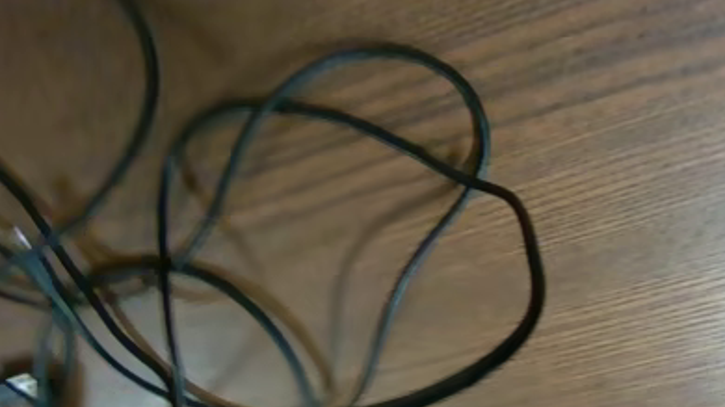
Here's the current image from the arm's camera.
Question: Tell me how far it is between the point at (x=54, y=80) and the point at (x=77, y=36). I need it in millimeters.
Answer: 19 millimetres

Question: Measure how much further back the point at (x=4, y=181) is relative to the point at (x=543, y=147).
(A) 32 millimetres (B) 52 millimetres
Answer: B

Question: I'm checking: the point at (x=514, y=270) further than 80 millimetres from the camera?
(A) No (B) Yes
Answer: B

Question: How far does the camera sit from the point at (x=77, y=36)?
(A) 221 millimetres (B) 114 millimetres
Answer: A

